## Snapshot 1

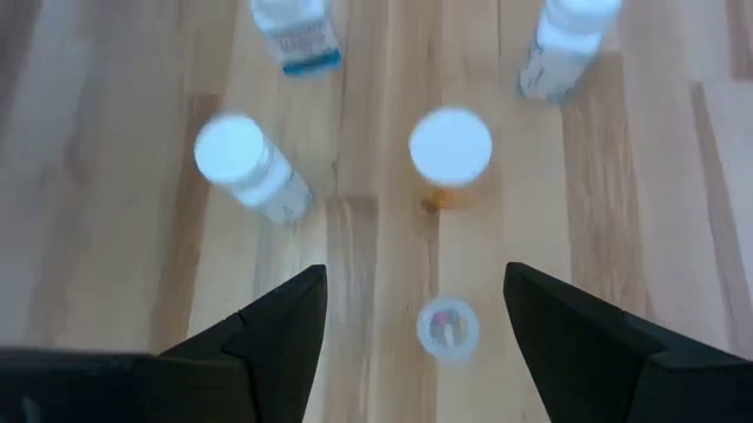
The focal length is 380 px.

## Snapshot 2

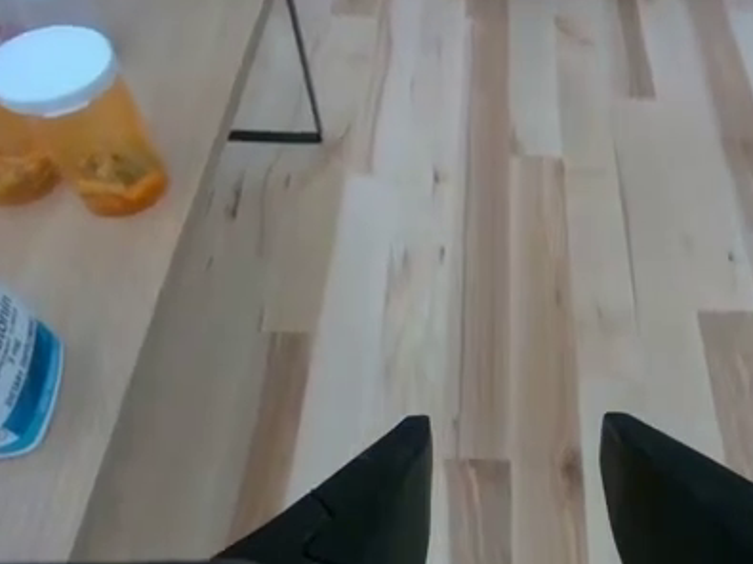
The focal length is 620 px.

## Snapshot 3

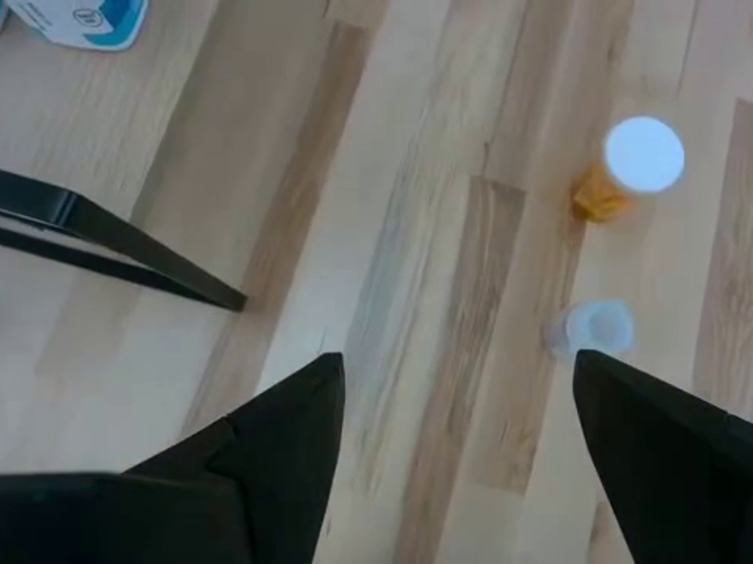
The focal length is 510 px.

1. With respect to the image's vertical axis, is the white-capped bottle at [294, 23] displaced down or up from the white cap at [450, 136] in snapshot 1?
up
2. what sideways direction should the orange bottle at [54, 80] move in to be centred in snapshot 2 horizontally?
right
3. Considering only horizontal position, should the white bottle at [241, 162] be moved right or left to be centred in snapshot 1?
right
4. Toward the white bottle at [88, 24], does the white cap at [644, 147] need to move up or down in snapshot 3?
up
